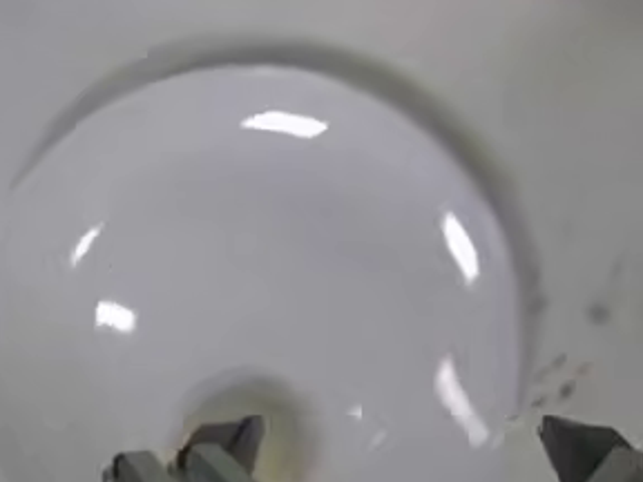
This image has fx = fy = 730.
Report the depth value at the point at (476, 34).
17.3 in

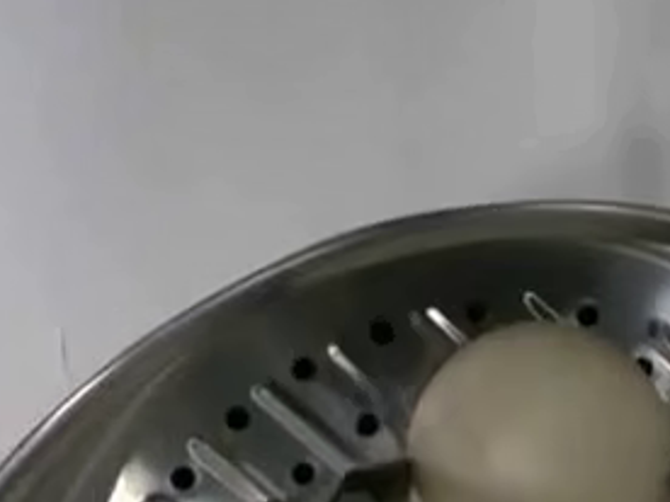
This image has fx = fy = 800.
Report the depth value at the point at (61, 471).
8.1 in

